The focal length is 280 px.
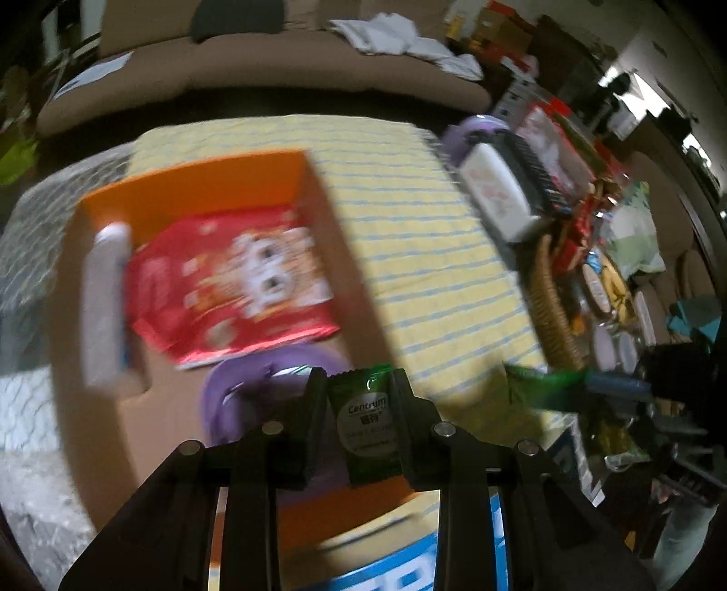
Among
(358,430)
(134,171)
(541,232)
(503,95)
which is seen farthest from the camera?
(503,95)

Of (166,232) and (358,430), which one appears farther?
(166,232)

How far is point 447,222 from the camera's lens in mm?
399

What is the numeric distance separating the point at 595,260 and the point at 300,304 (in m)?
0.487

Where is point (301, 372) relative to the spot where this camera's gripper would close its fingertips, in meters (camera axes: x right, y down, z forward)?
(-0.047, 0.022, 0.098)

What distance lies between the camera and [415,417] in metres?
0.090

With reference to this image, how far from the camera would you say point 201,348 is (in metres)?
0.199

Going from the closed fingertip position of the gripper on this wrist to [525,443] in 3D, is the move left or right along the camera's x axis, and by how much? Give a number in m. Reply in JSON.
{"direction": "right", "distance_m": 0.051}

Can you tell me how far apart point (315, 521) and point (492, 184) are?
1.611 ft

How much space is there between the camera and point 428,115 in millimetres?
934

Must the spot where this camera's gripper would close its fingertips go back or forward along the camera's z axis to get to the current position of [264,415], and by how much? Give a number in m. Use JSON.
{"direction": "forward", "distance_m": 0.081}

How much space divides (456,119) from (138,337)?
1308 millimetres

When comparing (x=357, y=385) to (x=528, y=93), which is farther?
(x=528, y=93)

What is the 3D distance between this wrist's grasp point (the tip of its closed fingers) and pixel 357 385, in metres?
0.012

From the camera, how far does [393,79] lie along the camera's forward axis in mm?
760

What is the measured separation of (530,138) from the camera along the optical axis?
1.288 feet

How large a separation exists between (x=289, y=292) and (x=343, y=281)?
2.05 inches

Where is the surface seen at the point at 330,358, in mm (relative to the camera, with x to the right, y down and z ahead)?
(-24, 45, 237)

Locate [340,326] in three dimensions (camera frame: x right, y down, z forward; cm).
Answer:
(-1.6, 2.0, 25.3)

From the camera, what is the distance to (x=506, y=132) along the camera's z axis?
380 millimetres

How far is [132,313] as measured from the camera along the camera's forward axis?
0.184m

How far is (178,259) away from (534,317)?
45.7 cm

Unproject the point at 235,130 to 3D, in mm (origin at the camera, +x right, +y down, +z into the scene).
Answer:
(-199, -282, 361)

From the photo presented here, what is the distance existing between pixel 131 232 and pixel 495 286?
46.2cm

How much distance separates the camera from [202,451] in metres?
0.070

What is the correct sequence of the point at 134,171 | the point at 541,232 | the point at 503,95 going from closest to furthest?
1. the point at 134,171
2. the point at 541,232
3. the point at 503,95

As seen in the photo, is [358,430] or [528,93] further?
[528,93]
